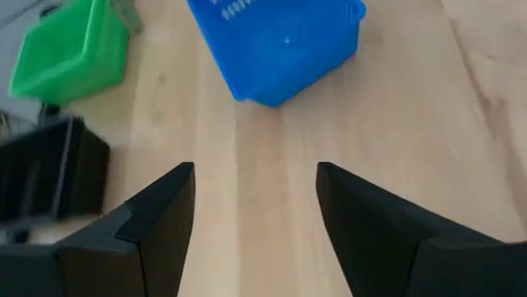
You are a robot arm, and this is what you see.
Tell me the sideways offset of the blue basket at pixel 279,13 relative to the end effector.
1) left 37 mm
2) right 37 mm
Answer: 2
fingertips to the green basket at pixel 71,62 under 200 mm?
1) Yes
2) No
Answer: 2
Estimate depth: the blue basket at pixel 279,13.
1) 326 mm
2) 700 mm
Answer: 1
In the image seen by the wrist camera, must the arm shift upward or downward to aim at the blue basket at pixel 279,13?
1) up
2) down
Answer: 1
